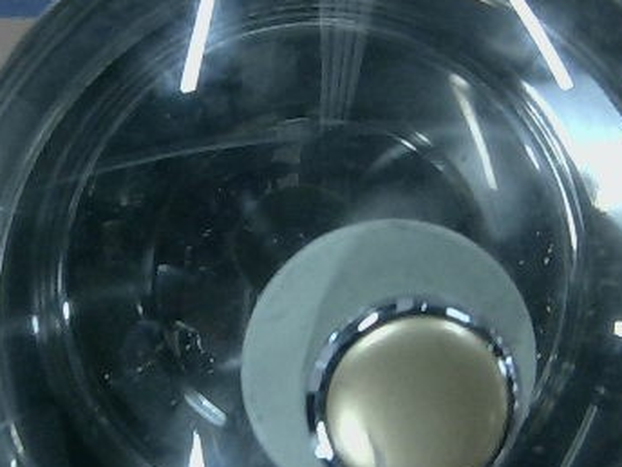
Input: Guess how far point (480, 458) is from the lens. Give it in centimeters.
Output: ~17.5 cm
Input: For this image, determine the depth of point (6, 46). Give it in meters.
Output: ~0.337 m
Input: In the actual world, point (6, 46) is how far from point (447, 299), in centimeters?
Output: ~23.8 cm
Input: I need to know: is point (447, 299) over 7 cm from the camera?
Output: yes
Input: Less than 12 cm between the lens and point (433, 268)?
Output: no
